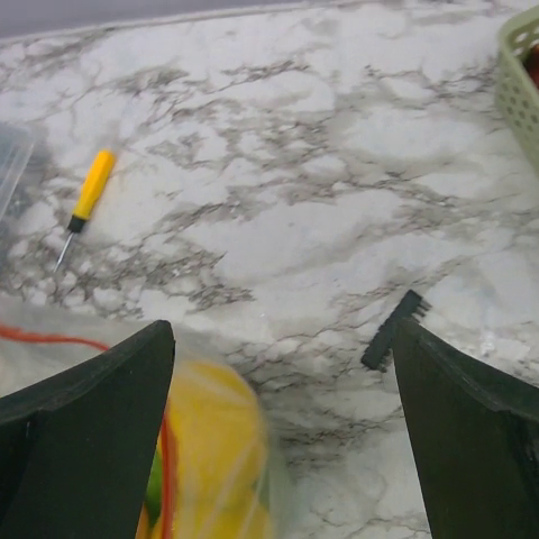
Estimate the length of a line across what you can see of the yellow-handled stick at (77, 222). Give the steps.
Physical span ≈ 14.1 cm
Endpoints: (59, 266), (108, 151)
Apparent span = √((108 - 59)² + (266 - 151)²) = 125 px
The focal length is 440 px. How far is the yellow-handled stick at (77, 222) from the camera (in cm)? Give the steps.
Distance = focal length · physical span / apparent span = 440 · 14.1 / 125 = 49.6 cm
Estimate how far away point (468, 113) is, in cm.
41.5
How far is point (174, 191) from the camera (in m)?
0.475
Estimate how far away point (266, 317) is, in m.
0.421
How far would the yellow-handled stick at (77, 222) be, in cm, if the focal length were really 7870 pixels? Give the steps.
Distance = focal length · physical span / apparent span = 7870 · 14.1 / 125 = 887.7 cm
